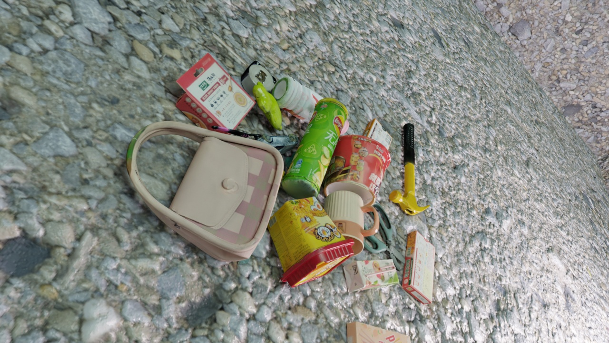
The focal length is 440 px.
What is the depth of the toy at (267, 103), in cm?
86.4
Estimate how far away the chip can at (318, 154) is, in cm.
85.0
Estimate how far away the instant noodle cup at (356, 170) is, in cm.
90.9
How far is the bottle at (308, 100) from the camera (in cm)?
96.2
